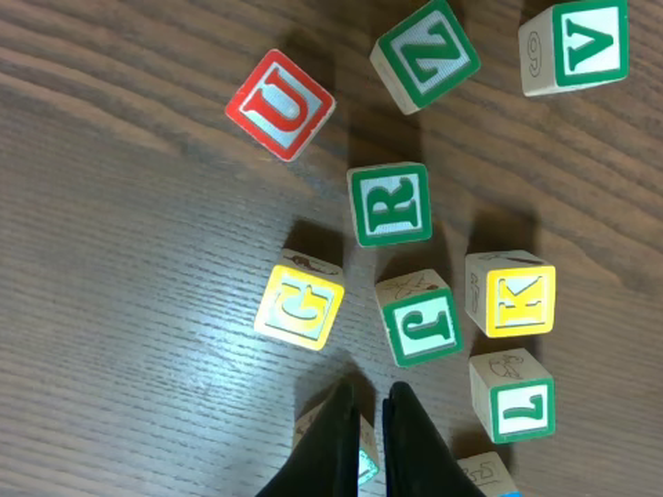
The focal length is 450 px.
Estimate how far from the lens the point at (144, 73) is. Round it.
The point at (144, 73) sits 0.19 m from the camera.
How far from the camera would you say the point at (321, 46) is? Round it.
The depth of the point at (321, 46) is 0.19 m.
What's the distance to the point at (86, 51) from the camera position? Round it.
The range from the camera to the point at (86, 51) is 0.19 m.
